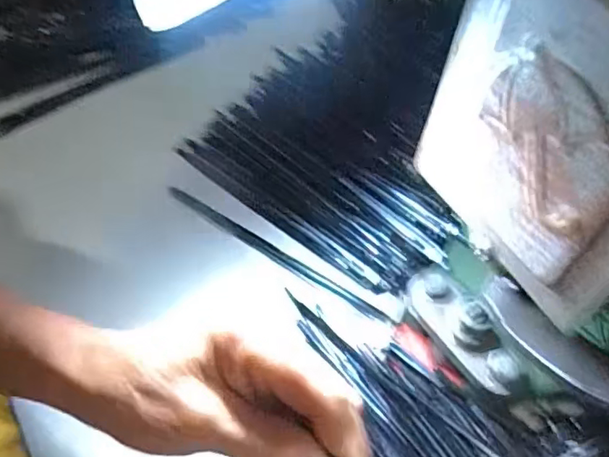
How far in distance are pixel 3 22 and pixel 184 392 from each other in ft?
1.471

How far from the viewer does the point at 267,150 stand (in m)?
0.422

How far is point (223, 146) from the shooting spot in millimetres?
432

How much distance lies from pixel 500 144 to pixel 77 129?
1.180 ft

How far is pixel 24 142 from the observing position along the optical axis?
44.0cm

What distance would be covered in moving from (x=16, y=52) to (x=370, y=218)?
33.3 cm

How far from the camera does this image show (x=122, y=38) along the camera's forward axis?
50.4 cm

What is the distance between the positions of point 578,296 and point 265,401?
113 millimetres

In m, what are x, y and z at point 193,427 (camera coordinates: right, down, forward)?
(-0.037, 0.067, 0.195)

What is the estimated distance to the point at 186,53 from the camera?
508mm

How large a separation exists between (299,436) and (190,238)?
22.4 cm

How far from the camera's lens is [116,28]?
0.504 m

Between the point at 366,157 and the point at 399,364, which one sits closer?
the point at 399,364

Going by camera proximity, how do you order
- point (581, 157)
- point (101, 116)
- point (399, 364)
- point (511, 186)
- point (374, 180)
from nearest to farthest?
point (581, 157)
point (511, 186)
point (399, 364)
point (374, 180)
point (101, 116)

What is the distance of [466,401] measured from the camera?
319 mm

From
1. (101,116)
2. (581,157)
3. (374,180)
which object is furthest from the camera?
(101,116)

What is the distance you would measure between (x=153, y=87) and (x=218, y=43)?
0.078 meters

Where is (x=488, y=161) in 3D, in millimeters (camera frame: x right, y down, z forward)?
(64, -23, 195)

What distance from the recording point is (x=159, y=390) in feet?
0.646

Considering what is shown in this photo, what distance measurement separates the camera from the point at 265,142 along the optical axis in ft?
1.388

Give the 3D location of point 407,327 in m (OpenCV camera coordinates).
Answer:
(0.066, 0.063, 0.359)

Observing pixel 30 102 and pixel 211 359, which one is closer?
pixel 211 359
